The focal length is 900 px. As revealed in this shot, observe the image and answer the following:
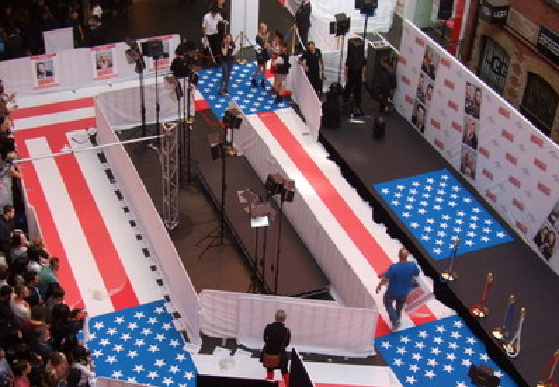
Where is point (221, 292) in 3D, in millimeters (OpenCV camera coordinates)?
(-852, 1447, 13111)

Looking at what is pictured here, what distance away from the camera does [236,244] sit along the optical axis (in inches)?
612

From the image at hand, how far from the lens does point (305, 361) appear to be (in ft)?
44.4

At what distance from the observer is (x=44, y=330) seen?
11.5 m

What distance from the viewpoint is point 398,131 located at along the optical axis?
1851 centimetres

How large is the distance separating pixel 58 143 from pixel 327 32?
22.5 ft

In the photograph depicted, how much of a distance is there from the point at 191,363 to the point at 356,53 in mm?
7818

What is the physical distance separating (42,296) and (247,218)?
14.1 ft

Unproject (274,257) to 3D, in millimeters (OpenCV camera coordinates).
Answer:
(-82, 1065, 14976)

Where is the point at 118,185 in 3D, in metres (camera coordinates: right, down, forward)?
(-3.03, -0.14, 16.94)

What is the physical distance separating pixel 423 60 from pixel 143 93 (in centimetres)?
562

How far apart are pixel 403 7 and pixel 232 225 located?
9.58 metres

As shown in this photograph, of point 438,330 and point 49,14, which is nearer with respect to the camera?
point 438,330

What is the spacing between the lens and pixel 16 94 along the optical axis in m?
19.0

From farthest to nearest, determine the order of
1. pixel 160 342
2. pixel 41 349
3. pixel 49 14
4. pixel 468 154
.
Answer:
pixel 49 14 > pixel 468 154 > pixel 160 342 > pixel 41 349

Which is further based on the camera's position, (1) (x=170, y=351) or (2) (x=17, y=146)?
(2) (x=17, y=146)

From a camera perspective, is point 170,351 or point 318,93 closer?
point 170,351

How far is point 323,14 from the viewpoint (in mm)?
21534

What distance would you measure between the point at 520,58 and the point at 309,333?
7789 millimetres

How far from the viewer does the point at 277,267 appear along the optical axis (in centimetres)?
1451

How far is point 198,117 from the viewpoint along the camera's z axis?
62.0 ft

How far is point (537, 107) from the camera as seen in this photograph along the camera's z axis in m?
17.9

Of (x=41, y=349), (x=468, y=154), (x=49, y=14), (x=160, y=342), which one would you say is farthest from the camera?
(x=49, y=14)
